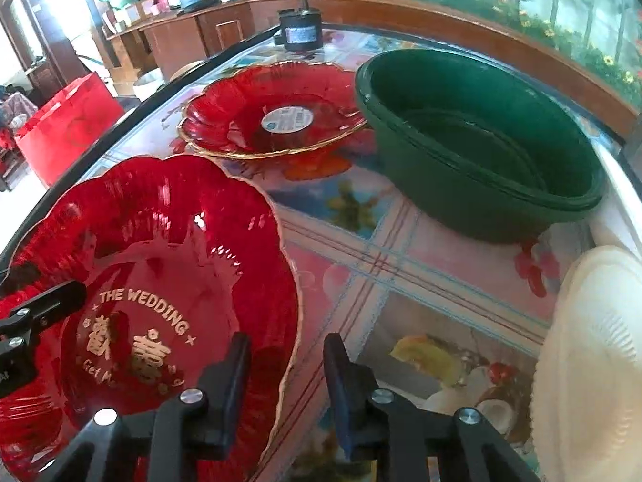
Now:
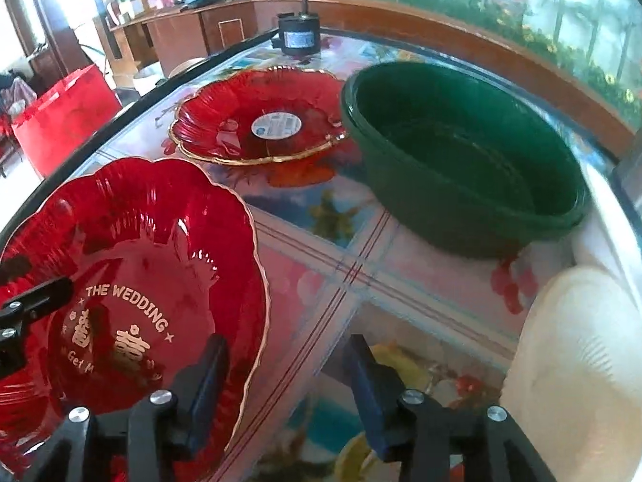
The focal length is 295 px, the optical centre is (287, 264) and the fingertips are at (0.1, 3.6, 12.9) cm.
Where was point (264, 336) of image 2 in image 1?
[299, 332]
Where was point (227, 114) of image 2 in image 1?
[235, 111]
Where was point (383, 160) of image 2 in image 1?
[402, 146]
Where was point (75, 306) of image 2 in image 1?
[88, 313]
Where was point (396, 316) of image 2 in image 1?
[425, 305]
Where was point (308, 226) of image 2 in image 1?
[328, 219]
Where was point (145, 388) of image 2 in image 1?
[166, 394]
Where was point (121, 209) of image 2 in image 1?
[133, 209]
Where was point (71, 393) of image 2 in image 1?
[88, 404]
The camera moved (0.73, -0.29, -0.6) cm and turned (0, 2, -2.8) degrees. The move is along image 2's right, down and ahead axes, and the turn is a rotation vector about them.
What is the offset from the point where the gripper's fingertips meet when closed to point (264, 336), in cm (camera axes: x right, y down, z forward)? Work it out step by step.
In image 1: (299, 332)
Lens distortion: small
Corrected for the turn = (299, 332) rotated by (0, -2, 2.8) degrees = (285, 332)
Shift in x = 285 - 264 = 21 px
Pixels from centre = 285 - 287 = -2 px
Depth = (focal length × move right - pixels from centre × move ahead) / shift = (295 × 0.73 - (-2) × (-0.6)) / 21 = (215.35 - 1.2) / 21 = 214.15 / 21 = 10.2 cm
Right of the camera = (x - centre x) × depth / focal length = (264 - 287) × 10.2 / 295 = -0.8 cm
Down from the camera = (y - centre y) × depth / focal length = (336 - 264) × 10.2 / 295 = 2.5 cm
Offset = (right, down, depth) - fingertips = (-0.8, 2.5, 10.2) - (0.1, 3.6, 12.9) = (-0.9, -1.1, -2.7) cm
Between the fingers? maybe
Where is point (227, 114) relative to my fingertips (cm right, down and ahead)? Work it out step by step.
In image 1: (235, 111)
Lens distortion: too large to triangulate
Depth by eye ≈ 25.2 cm
Right of the camera ≈ -5.8 cm
Down from the camera ≈ -14.3 cm
Offset = (right, down, depth) - fingertips = (-5.8, -14.3, 25.2) - (0.1, 3.6, 12.9) = (-5.9, -17.9, 12.3) cm
Between the fingers? no
